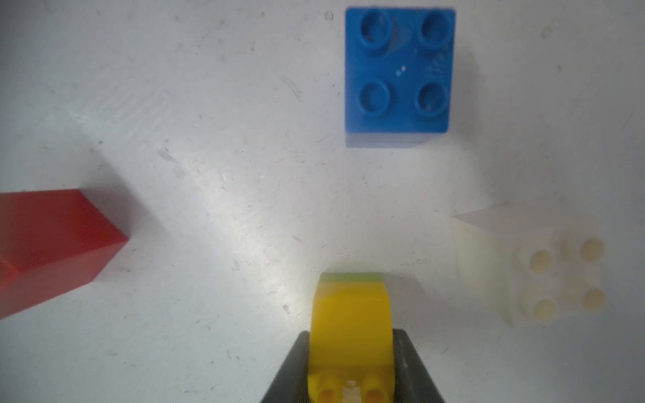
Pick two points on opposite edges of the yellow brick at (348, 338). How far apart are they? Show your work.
Actual span ≈ 3.0 cm
Opposite edges: (310, 338), (392, 338)
Span in pixels = 392 - 310 = 82 px
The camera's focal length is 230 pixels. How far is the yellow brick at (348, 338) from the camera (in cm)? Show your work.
Depth = focal length · actual span / span in pixels = 230 · 3.0 / 82 = 8.4 cm
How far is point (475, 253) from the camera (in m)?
0.09
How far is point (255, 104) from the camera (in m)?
0.10
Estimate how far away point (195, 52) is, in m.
0.09
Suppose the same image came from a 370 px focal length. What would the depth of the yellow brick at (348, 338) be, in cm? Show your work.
Depth = focal length · actual span / span in pixels = 370 · 3.0 / 82 = 13.5 cm
